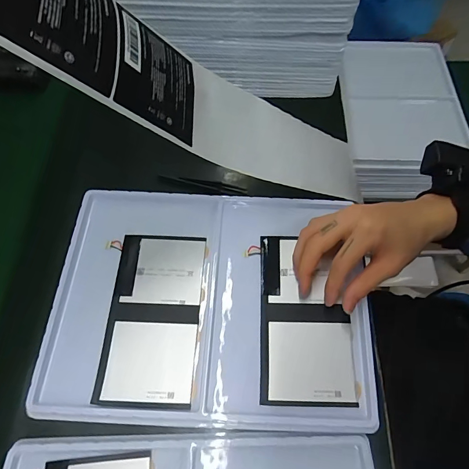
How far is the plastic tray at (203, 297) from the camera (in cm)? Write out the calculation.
Endpoints: (33, 370), (377, 388)
Physical span ≈ 36.6 cm
Span in pixels = sqrt((377 - 33)^2 + (388 - 370)^2) = 344 px
Focal length ≈ 350 px
Distance = focal length * physical span / span in pixels = 350 * 36.6 / 344 = 37.2 cm
